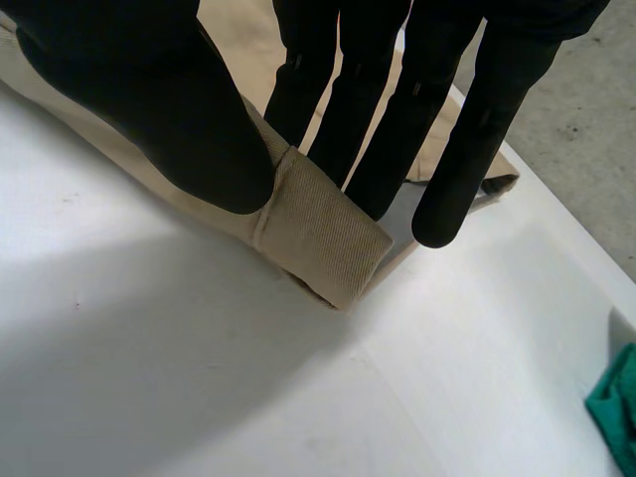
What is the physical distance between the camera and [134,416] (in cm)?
11.4

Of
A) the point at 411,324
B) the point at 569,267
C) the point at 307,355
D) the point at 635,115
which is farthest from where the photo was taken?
the point at 635,115

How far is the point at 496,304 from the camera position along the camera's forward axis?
27.0 cm

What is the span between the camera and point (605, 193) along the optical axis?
1.803ft

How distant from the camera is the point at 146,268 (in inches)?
5.61

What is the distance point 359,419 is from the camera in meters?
0.155

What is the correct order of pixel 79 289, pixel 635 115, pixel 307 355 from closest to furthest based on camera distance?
pixel 79 289
pixel 307 355
pixel 635 115

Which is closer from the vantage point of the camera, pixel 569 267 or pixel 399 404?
pixel 399 404

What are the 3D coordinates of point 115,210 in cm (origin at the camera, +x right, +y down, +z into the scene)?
(-7.6, -1.0, 15.0)

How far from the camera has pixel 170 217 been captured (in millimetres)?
161

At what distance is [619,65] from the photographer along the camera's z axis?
51.6cm

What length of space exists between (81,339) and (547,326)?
12.02 inches

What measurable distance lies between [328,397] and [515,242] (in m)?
0.281

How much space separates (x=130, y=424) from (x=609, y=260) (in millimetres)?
630

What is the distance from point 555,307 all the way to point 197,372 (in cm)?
30.9

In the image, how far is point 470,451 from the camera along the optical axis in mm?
177

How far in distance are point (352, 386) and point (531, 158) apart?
0.574m

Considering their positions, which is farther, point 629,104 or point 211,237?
point 629,104

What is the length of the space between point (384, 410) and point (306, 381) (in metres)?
0.039

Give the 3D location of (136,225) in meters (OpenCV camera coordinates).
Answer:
(-0.069, -0.004, 0.151)

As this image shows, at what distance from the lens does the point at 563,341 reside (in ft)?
0.968

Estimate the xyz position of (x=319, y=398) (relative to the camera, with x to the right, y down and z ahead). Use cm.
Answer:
(0.2, 6.3, 15.1)

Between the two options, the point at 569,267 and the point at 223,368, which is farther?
the point at 569,267
